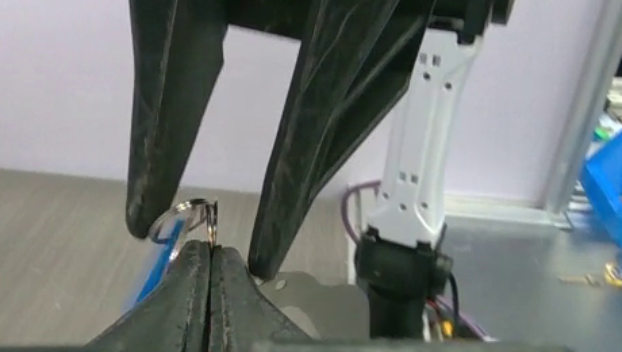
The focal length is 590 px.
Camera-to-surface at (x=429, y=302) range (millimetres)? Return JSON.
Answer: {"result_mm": 642}
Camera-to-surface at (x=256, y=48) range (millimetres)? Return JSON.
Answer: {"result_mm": 820}
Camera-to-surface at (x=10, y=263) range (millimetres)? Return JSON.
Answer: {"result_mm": 694}
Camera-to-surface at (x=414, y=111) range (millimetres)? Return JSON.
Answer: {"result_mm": 499}
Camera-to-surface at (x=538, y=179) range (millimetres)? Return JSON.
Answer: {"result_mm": 905}
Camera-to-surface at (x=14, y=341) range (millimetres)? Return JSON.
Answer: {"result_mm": 583}
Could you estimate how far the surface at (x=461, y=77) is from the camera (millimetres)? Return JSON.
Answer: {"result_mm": 482}
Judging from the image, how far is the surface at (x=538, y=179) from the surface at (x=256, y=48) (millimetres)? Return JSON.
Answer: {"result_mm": 450}
